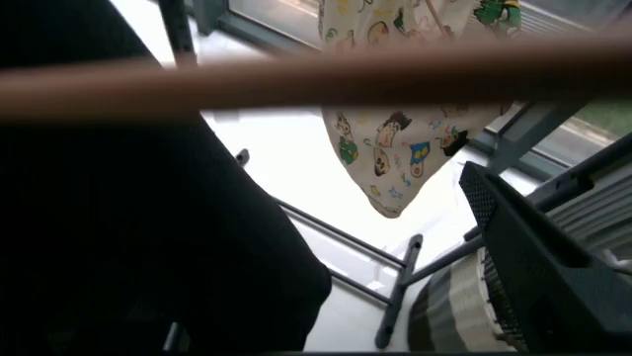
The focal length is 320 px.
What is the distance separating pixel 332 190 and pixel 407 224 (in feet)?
1.017

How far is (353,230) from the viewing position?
3.817 ft

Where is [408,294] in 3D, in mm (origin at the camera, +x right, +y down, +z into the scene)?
(312, 384, 1066)

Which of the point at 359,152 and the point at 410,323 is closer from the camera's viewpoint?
the point at 359,152

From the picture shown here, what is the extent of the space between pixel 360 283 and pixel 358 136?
750 millimetres

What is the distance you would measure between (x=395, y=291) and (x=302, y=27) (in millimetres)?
1217

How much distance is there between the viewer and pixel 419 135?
0.365 metres

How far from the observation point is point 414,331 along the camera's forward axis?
95.9 cm

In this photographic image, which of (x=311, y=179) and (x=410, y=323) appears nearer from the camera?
(x=410, y=323)

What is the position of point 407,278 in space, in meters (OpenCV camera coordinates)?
(0.297, 0.319, 1.028)

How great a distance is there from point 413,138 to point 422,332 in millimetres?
750

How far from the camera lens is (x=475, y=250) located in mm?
704

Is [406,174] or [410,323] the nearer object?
[406,174]

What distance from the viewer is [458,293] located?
734 mm

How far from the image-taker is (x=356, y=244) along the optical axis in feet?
3.728

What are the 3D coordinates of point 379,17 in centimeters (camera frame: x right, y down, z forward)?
(8.0, -19.9, 39.2)

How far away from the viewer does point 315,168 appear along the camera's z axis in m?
1.270

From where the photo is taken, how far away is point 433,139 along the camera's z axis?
0.362 m

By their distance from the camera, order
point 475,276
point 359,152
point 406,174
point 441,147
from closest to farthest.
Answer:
1. point 441,147
2. point 406,174
3. point 359,152
4. point 475,276

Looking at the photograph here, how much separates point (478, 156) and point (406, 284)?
2.401 feet

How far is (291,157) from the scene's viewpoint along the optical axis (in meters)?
1.281

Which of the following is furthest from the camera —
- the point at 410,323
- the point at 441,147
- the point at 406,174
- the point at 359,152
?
the point at 410,323

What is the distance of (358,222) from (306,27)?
948 millimetres
